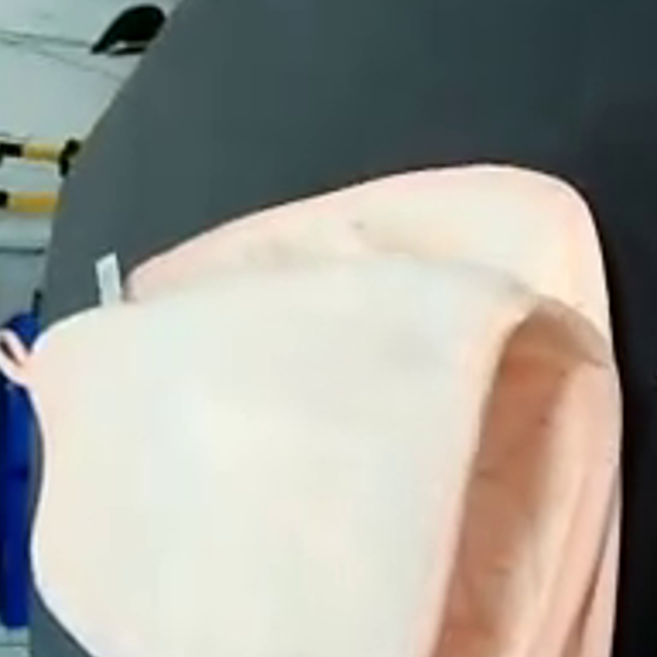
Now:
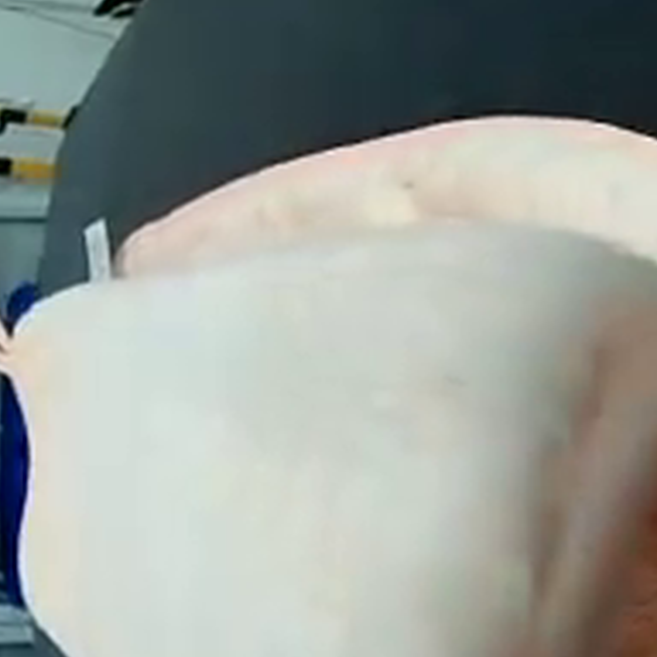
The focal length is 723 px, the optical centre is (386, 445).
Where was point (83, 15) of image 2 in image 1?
[80, 52]
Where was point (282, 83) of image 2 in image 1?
[274, 134]
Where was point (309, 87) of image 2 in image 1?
[297, 139]
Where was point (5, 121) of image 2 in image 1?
[1, 154]
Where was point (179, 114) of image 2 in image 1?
[183, 156]
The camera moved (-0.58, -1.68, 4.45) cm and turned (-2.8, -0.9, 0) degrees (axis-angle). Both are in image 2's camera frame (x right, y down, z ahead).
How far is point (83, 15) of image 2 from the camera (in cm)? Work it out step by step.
Match in image 1: (80, 52)
Lens distortion: too large to triangulate
Estimated depth ≈ 195.3 cm
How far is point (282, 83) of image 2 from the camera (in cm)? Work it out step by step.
Match in image 1: (274, 134)
Lens distortion: too large to triangulate
Estimated depth ≈ 21.6 cm
